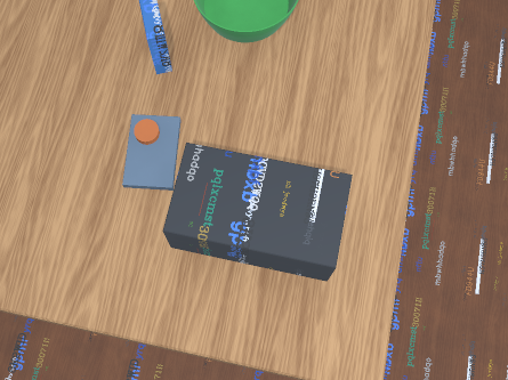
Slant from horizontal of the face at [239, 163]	0 degrees
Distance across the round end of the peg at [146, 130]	2.4 cm
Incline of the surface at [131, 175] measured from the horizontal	0 degrees
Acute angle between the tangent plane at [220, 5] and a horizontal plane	0 degrees
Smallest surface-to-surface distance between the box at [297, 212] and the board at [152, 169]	1.2 cm
